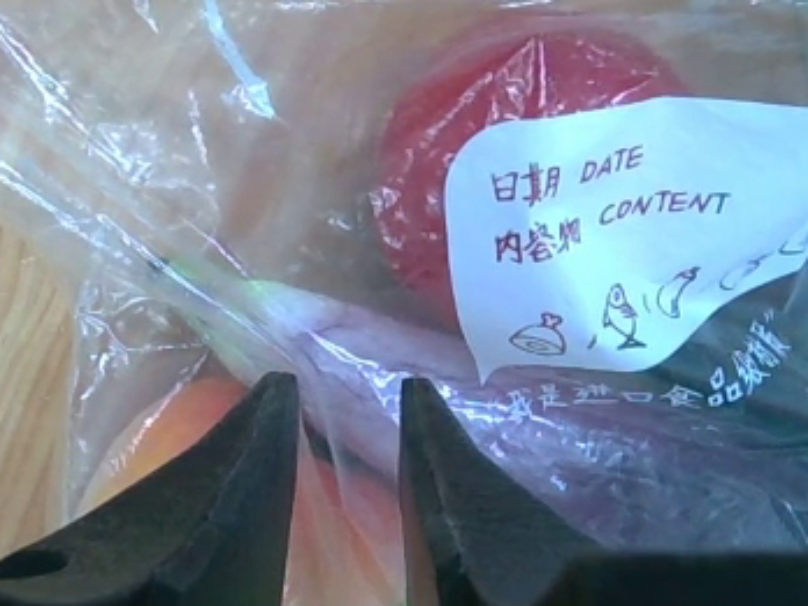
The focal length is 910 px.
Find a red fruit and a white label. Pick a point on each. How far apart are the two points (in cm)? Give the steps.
Red fruit: pixel (556, 68), depth ≈ 14.9 cm
White label: pixel (607, 228), depth ≈ 14.9 cm
Difference across the image ≈ 2.8 cm
Depth difference = 14.9 − 14.9 = 0.0 cm
Distance = √(difference across the image² + depth difference²) = √(2.8² + 0.0²) = 2.8 cm
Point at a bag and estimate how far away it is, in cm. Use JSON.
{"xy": [477, 80], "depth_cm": 15.4}
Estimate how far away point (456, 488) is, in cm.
9.5
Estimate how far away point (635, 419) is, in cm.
17.1
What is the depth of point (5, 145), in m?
0.19
